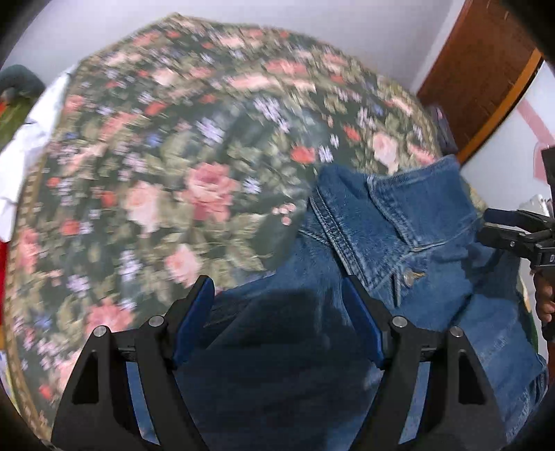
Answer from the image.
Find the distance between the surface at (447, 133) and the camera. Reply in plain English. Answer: 104.6 cm from the camera.
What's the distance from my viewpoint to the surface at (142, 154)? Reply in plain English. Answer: That's 17.8 cm.
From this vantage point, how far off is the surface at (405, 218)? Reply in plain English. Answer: The camera is 16.6 cm from the surface at (405, 218).
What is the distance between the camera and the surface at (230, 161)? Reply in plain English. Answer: Estimated at 18.1 cm.
